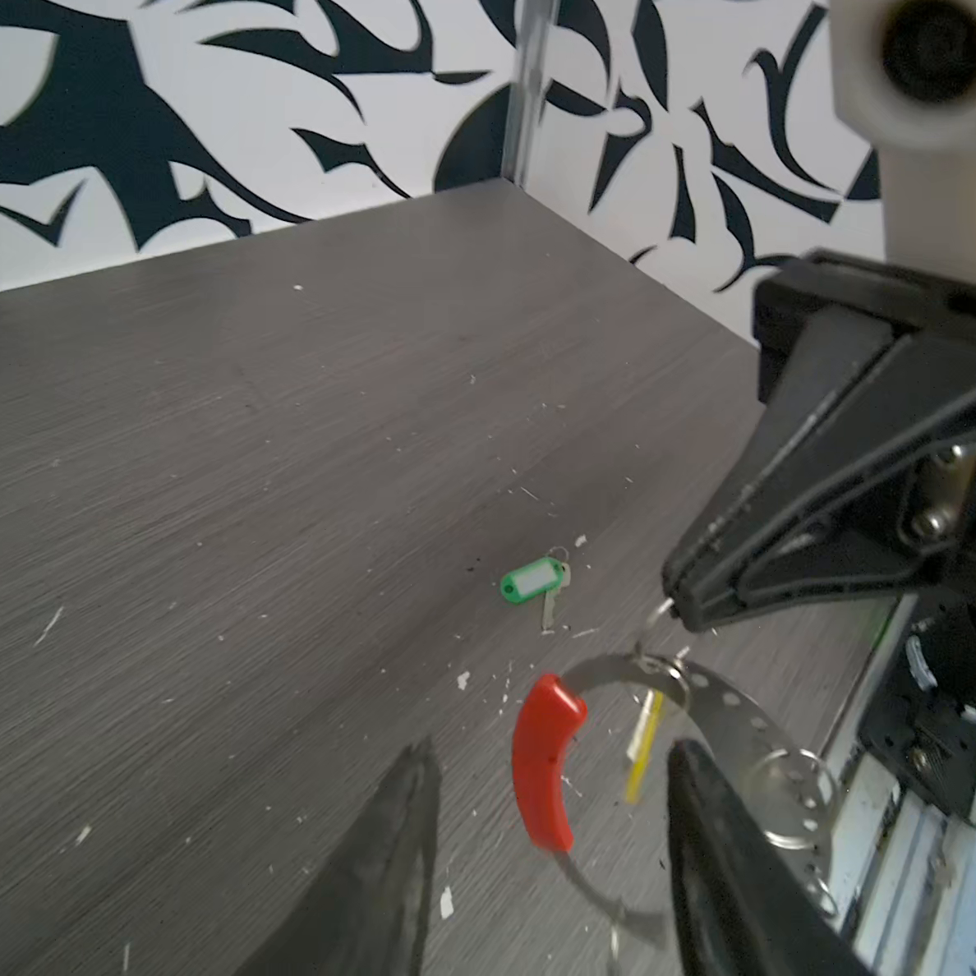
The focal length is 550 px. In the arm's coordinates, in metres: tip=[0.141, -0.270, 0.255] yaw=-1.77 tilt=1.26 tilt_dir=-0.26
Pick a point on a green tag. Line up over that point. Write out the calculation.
Green tag: at (534, 582)
Going straight down, the gripper lands at: (444, 958)
Offset right in the image ~ 0.040 m
Offset up in the image ~ 0.195 m
Image right, in the arm's axes = (cos(yaw), sin(yaw)) = (cos(-1.77), sin(-1.77)) = (-0.198, -0.980)
Image up, in the arm's axes = (-sin(yaw), cos(yaw)) = (0.980, -0.198)
Move = offset right * image right + offset up * image up = 0.040 * (-0.198, -0.980) + 0.195 * (0.980, -0.198) = (0.183, -0.078) m
New position = tip + move = (0.141, -0.270) + (0.183, -0.078) = (0.324, -0.348) m
Distance to move = sqrt(0.183**2 + (-0.078)**2) = 0.199 m
Lined up to begin with (within 0.02 m)? 0.199 >= 0.02, so no
